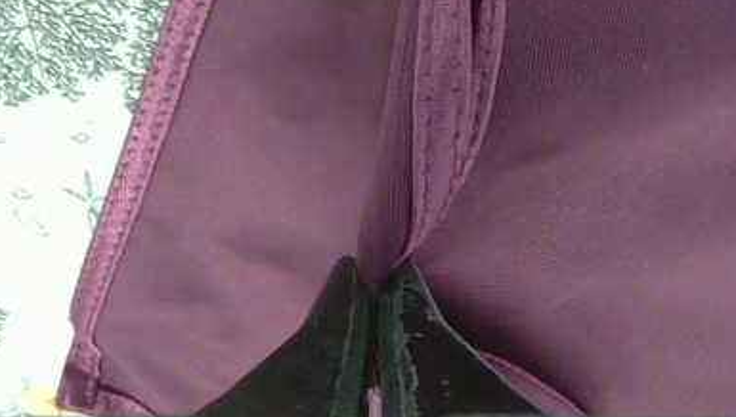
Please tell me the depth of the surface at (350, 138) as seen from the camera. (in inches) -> The surface at (350, 138) sits about 6.8 inches away.
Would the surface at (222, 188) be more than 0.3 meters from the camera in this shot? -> no
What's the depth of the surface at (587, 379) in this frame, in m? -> The depth is 0.205 meters.
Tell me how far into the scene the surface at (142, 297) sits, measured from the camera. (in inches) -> 8.1 inches, roughly.
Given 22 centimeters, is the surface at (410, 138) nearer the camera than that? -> yes
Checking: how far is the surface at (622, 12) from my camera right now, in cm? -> The depth is 14.5 centimeters.
